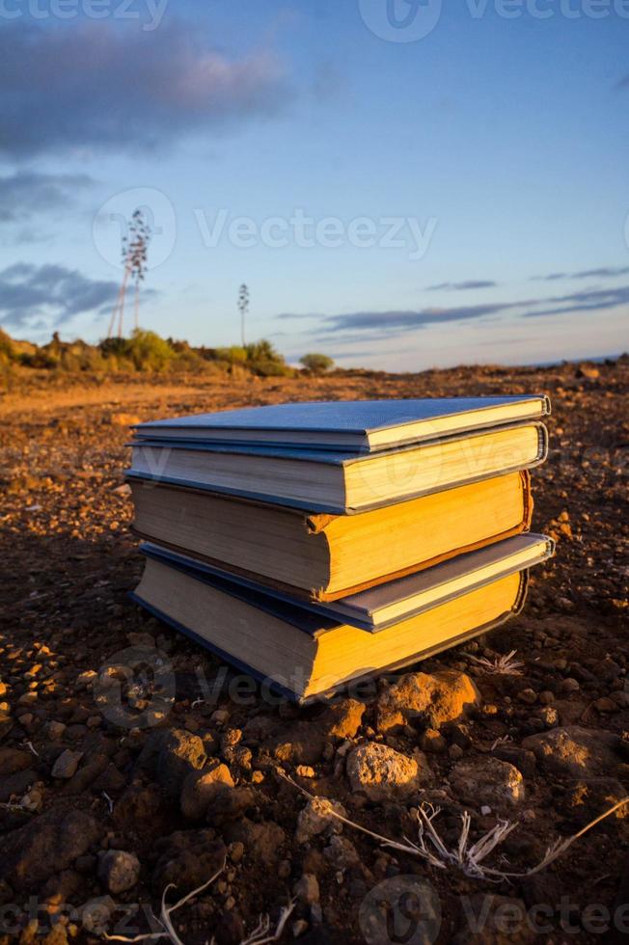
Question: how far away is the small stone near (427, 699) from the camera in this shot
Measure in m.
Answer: Roughly 0.477 m

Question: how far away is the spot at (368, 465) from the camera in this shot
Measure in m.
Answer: Roughly 0.450 m

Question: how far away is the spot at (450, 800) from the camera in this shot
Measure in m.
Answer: Roughly 0.408 m

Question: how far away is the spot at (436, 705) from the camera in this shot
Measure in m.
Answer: Roughly 0.474 m

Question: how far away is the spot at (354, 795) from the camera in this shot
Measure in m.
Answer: Roughly 0.412 m

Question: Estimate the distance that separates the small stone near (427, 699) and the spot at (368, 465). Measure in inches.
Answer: Roughly 5.4 in

